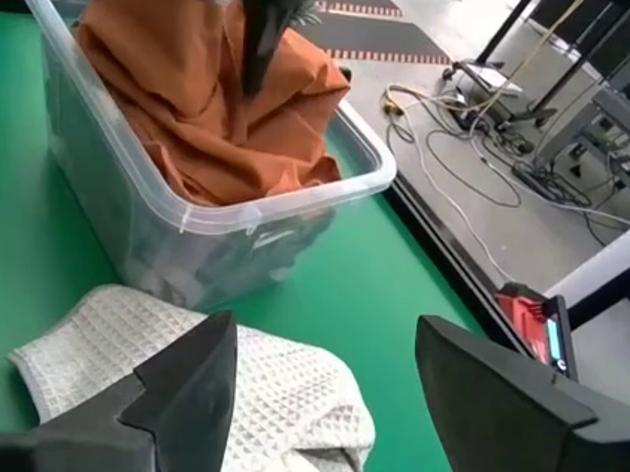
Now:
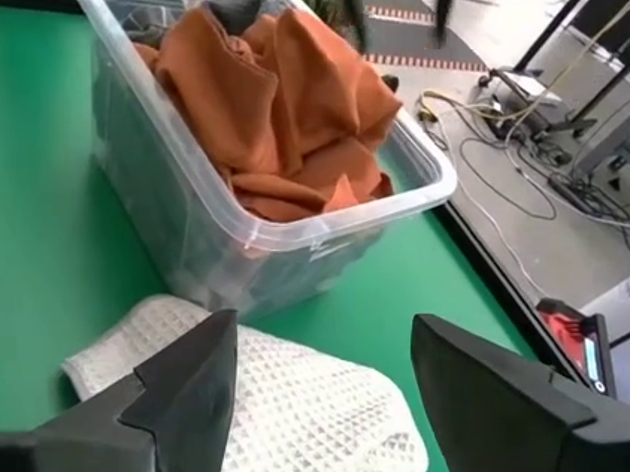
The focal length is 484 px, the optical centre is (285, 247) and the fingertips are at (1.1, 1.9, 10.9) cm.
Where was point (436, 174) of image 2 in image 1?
[376, 160]
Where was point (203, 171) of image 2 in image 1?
[136, 154]
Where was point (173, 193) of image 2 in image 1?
[119, 183]
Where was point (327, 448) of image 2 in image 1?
[271, 422]
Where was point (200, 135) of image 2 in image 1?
[136, 113]
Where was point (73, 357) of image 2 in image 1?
[22, 347]
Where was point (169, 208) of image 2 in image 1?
[117, 200]
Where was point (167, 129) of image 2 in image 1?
[103, 115]
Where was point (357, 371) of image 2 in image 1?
[305, 350]
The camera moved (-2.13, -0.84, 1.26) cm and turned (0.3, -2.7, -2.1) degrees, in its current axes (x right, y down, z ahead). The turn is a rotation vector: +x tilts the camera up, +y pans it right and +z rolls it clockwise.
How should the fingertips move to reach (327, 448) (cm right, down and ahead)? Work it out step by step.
In image 1: (271, 422)
Lens distortion: small
Corrected for the turn = (271, 422) rotated by (-0.3, 2.7, 2.1) degrees = (287, 425)
Shift in x = 287 - 327 = -40 px
Pixels from centre = 287 - 285 = 2 px
Depth = (focal length × move right - pixels from centre × move ahead) / shift = (484 × (-2.13) - 2 × 1.26) / (-40) = (-1030.92 - 2.52) / (-40) = -1033.44 / (-40) = 25.8 cm
Right of the camera = (x - centre x) × depth / focal length = (327 - 285) × 25.8 / 484 = 2.2 cm
Down from the camera = (y - centre y) × depth / focal length = (448 - 247) × 25.8 / 484 = 10.7 cm
Offset = (right, down, depth) - fingertips = (2.2, 10.7, 25.8) - (1.1, 1.9, 10.9) = (1.1, 8.8, 14.9) cm
Would closing now pinch that exact spot? no
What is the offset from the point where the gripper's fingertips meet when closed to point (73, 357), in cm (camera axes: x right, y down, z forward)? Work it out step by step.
In image 1: (22, 347)
Lens distortion: small
Corrected for the turn = (22, 347) rotated by (-0.3, 2.7, 2.1) degrees = (47, 338)
Shift in x = 47 - 73 = -26 px
Pixels from centre = 47 - 285 = -238 px
Depth = (focal length × move right - pixels from centre × move ahead) / shift = (484 × (-2.13) - (-238) × 1.26) / (-26) = (-1030.92 - (-299.88)) / (-26) = -731.04 / (-26) = 28.1 cm
Right of the camera = (x - centre x) × depth / focal length = (73 - 285) × 28.1 / 484 = -12.3 cm
Down from the camera = (y - centre y) × depth / focal length = (357 - 247) × 28.1 / 484 = 6.4 cm
Offset = (right, down, depth) - fingertips = (-12.3, 6.4, 28.1) - (1.1, 1.9, 10.9) = (-13.4, 4.5, 17.2) cm
Would closing now pinch that exact spot? no
